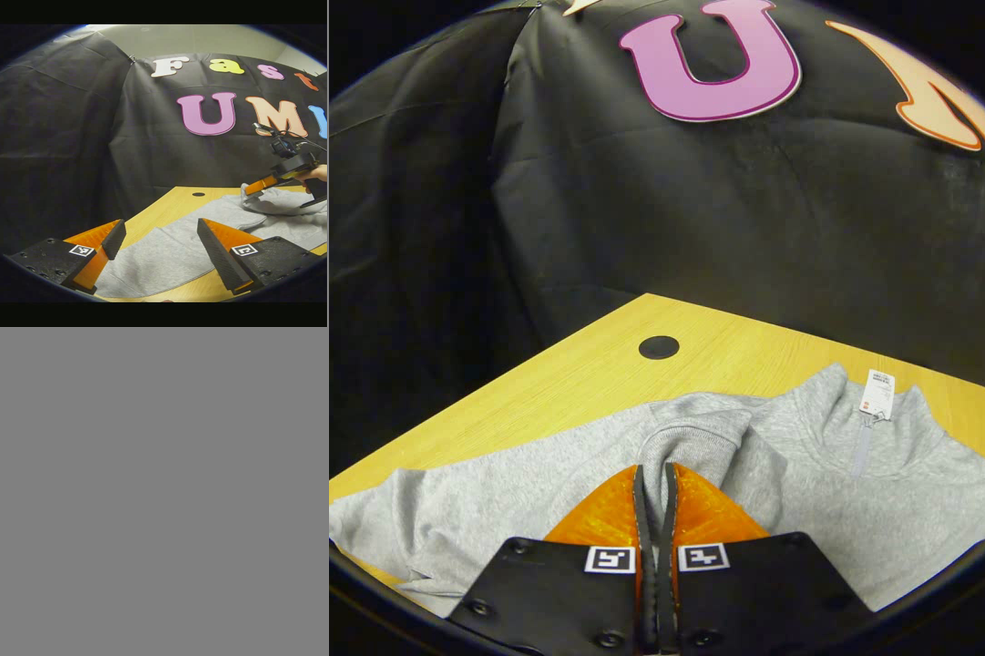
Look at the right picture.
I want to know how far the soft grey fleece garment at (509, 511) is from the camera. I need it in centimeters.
17.1 cm

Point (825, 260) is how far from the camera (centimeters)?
31.4 cm

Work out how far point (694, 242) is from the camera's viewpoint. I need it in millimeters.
421 mm

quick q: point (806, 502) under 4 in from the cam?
No

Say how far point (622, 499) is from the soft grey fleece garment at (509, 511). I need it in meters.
0.158 m

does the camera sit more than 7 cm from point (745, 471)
Yes

